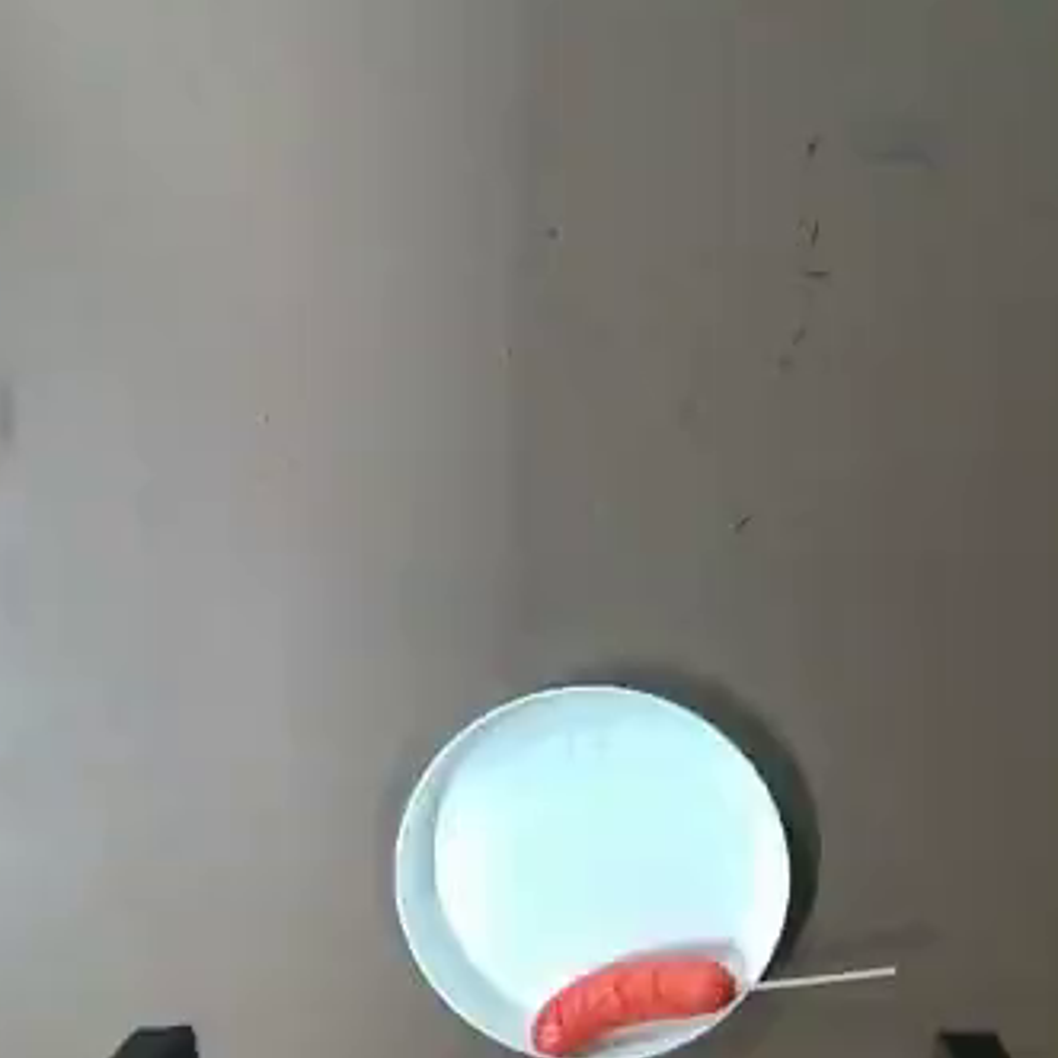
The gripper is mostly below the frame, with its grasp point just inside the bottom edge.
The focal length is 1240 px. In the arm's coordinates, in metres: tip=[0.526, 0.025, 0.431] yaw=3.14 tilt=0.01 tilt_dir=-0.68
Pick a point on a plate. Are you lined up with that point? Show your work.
Plate: at (586, 829)
Going straight down, the gripper lands at: (639, 629)
Error right in the picture ≈ -0.027 m
Error up in the picture ≈ -0.095 m
Picture right, in the arm's axes = (cos(yaw), sin(yaw)) = (cos(3.14), sin(3.14)) = (-1.000, 0.002)
Picture up, in the arm's axes = (-sin(yaw), cos(yaw)) = (-0.002, -1.000)
Move = error right * picture right + error up * picture up = -0.027 * (-1.000, 0.002) + (-0.095) * (-0.002, -1.000) = (0.027, 0.095) m
Goal = tip + move = (0.526, 0.025) + (0.027, 0.095) = (0.553, 0.120) m
Distance to move = sqrt(0.027^2 + 0.095^2) = 0.099 m
Lined up (within 0.02 m)? 0.099 >= 0.02, so no
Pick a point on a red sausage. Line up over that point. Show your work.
Red sausage: at (650, 989)
Going straight down, the gripper lands at: (639, 629)
Error right in the picture ≈ 0.003 m
Error up in the picture ≈ -0.165 m
Picture right, in the arm's axes = (cos(yaw), sin(yaw)) = (cos(3.14), sin(3.14)) = (-1.000, 0.002)
Picture up, in the arm's axes = (-sin(yaw), cos(yaw)) = (-0.002, -1.000)
Move = error right * picture right + error up * picture up = 0.003 * (-1.000, 0.002) + (-0.165) * (-0.002, -1.000) = (-0.003, 0.165) m
Goal = tip + move = (0.526, 0.025) + (-0.003, 0.165) = (0.523, 0.190) m
Distance to move = sqrt((-0.003)^2 + 0.165^2) = 0.165 m
Already lined up (within 0.02 m)? 0.165 >= 0.02, so no
